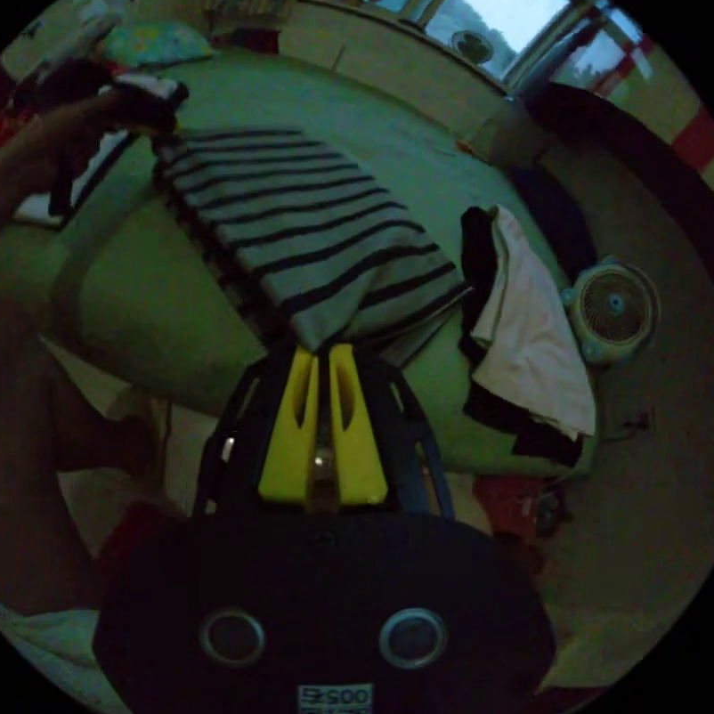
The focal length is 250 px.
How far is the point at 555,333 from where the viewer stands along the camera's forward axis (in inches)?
14.07

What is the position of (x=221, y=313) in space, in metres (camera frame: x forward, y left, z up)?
(0.229, 0.139, 0.045)

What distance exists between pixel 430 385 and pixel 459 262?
25.4 cm

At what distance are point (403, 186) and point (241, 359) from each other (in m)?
0.45

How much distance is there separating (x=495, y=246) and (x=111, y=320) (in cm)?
55.8

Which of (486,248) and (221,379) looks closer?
(221,379)

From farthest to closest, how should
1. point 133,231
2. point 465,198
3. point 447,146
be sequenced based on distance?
point 447,146 > point 465,198 > point 133,231

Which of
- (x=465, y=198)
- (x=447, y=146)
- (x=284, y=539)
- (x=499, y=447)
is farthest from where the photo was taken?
(x=447, y=146)

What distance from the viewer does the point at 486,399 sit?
33.4cm

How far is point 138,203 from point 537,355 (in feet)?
2.03

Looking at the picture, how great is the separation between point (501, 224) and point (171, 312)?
51.8 cm

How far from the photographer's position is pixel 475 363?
0.34m

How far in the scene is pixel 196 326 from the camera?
219 millimetres

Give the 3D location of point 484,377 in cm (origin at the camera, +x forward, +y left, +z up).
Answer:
(32.2, -17.8, -2.8)

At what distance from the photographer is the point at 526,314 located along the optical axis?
0.34 meters

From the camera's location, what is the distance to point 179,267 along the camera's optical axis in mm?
219

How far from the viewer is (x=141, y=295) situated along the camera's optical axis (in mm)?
198

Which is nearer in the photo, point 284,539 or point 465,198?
point 284,539

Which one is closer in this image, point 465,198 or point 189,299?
point 189,299

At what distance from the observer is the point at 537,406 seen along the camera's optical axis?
32.2cm

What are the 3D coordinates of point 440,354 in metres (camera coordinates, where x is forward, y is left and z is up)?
(0.321, -0.111, 0.003)

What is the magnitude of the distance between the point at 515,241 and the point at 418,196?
212 mm

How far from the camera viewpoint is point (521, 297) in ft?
1.10
